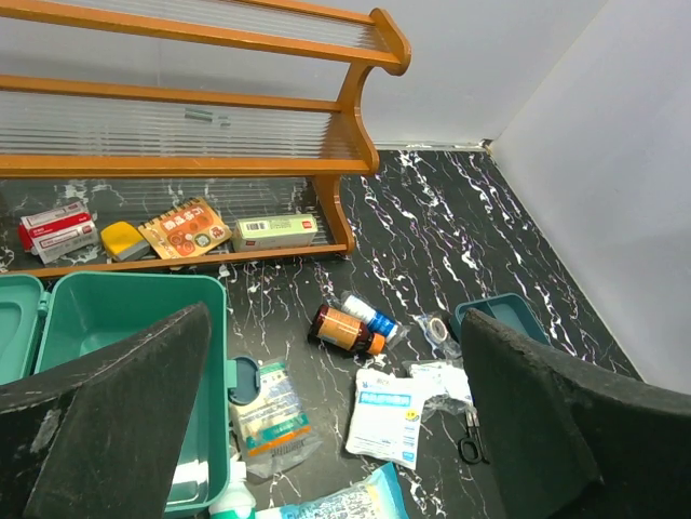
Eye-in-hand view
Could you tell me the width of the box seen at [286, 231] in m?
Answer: 0.046 m
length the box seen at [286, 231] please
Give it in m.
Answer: 0.118 m
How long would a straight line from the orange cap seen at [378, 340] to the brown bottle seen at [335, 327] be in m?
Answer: 0.064 m
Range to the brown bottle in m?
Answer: 0.558 m
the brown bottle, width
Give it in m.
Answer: 0.043 m
